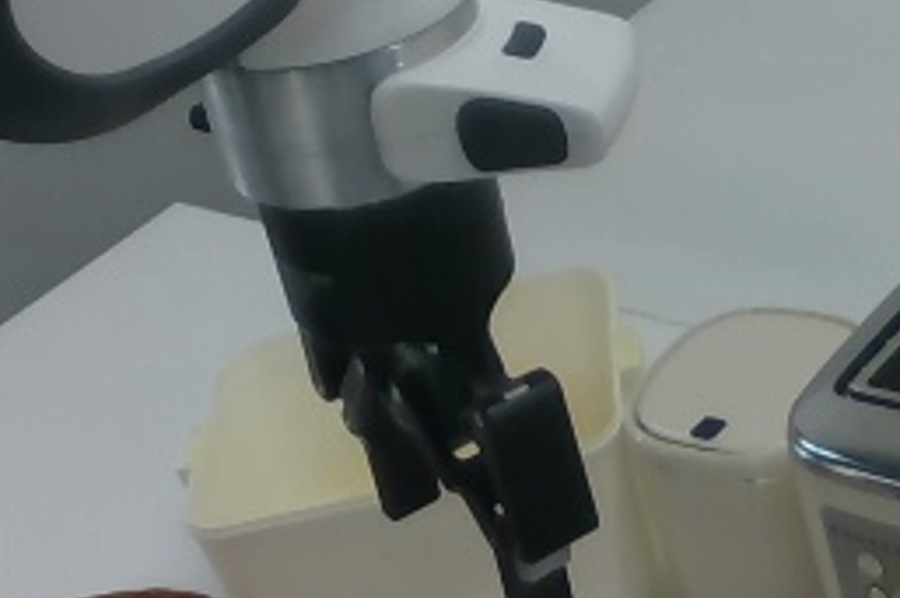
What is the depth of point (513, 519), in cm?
66.5
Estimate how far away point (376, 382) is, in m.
0.715
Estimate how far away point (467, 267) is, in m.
0.659
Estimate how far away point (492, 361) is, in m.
0.674
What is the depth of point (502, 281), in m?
0.675
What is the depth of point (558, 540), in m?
0.672
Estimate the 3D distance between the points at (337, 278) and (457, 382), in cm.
5.1
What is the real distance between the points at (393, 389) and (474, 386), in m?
0.034
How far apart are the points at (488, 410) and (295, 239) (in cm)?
7.8
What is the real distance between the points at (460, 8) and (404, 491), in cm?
22.2
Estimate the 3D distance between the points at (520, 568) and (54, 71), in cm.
24.3
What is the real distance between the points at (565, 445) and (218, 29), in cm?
18.1
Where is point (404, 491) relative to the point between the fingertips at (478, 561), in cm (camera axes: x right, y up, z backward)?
-3.0, 2.3, -2.5
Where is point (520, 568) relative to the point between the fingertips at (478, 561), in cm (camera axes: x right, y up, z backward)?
2.0, 0.4, 5.5
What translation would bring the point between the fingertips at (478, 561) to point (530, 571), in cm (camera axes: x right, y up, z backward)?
2.4, 0.4, 6.0
